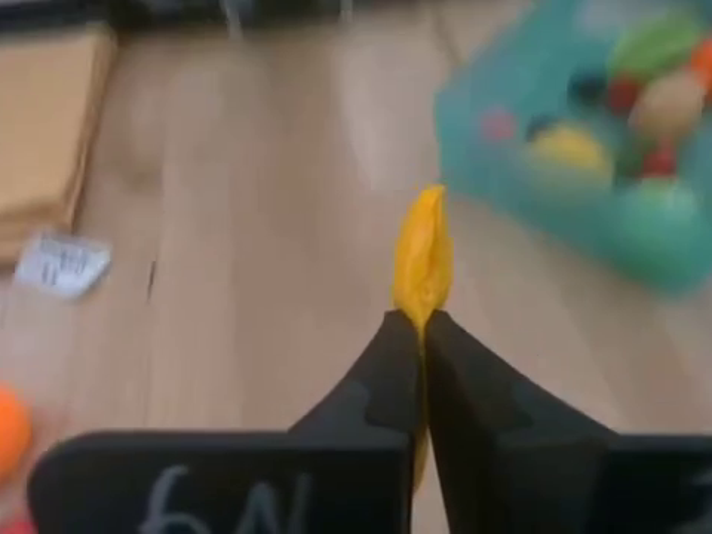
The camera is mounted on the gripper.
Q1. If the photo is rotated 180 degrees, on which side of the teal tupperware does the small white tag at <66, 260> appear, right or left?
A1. Right.

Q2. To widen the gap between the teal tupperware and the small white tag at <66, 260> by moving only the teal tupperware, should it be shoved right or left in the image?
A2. Right.

